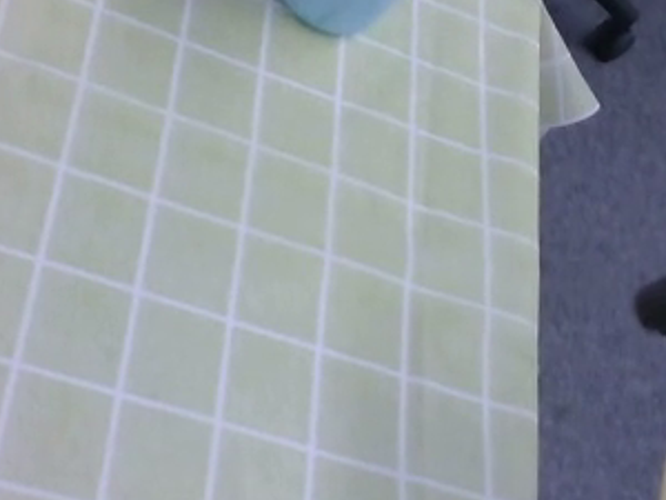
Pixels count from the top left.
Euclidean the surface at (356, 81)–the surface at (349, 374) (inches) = 7.6
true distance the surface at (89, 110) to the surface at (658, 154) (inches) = 68.8
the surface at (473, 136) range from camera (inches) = 28.9
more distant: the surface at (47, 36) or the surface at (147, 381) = surface at (47, 36)
